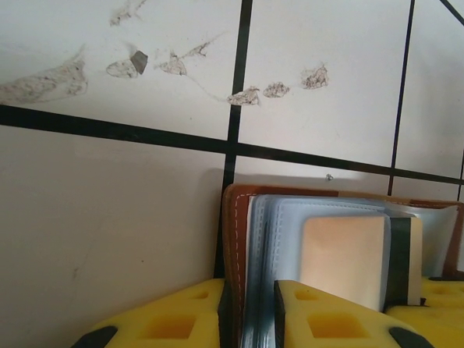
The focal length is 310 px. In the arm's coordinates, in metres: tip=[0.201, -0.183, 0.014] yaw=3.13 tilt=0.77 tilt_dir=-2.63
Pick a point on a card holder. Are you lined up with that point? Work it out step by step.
Card holder: pixel (235, 235)
Going straight down, the gripper lands at: (252, 293)
Error right in the image ≈ -0.004 m
Error up in the image ≈ 0.018 m
Image right, in the arm's axes = (cos(yaw), sin(yaw)) = (cos(3.13), sin(3.13)) = (-1.000, 0.012)
Image up, in the arm's axes = (-sin(yaw), cos(yaw)) = (-0.012, -1.000)
Move = error right × image right + error up × image up = -0.004 × (-1.000, 0.012) + 0.018 × (-0.012, -1.000) = (0.004, -0.018) m
Goal = tip + move = (0.201, -0.183) + (0.004, -0.018) = (0.205, -0.201) m
Length of the move = √(0.004² + (-0.018)²) = 0.018 m
Lined up (within 0.02 m)? 0.018 < 0.02, so yes
